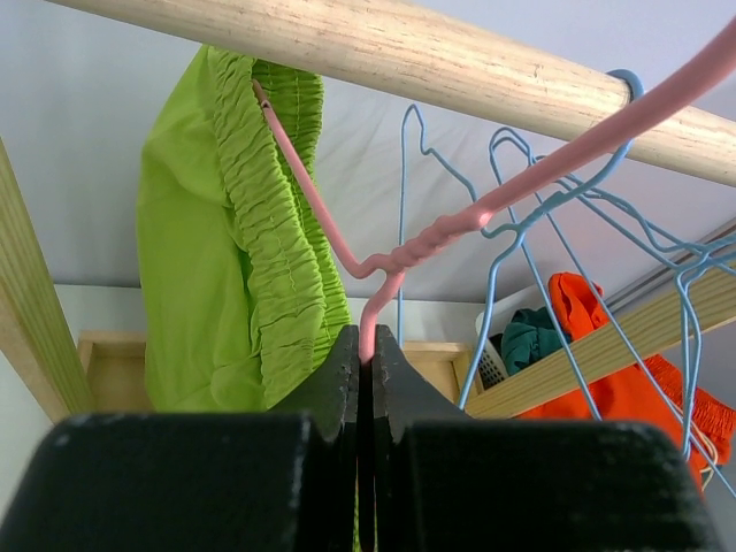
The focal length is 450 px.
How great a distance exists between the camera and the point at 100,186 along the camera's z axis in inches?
18.95

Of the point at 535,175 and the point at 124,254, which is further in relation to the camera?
the point at 124,254

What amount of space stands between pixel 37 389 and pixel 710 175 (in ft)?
1.357

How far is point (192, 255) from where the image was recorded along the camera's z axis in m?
0.238

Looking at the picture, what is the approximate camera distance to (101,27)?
1.135ft

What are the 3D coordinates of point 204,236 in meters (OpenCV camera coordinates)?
(-0.087, -0.018, 0.231)

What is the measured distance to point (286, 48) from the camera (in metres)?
0.128

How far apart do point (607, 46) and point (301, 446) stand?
0.528 m

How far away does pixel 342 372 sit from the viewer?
98mm

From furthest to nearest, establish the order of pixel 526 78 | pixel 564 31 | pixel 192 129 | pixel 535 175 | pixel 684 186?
pixel 684 186 → pixel 564 31 → pixel 192 129 → pixel 526 78 → pixel 535 175

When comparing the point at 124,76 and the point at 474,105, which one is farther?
the point at 124,76

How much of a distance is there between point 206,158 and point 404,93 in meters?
0.114

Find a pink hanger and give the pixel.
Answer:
(460,224)

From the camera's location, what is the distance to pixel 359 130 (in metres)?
0.478

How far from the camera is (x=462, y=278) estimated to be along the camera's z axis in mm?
804

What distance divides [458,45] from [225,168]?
0.386 ft

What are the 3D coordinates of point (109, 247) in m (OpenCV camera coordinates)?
(-0.336, -0.030, 0.569)

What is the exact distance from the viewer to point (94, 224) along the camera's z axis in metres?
0.529
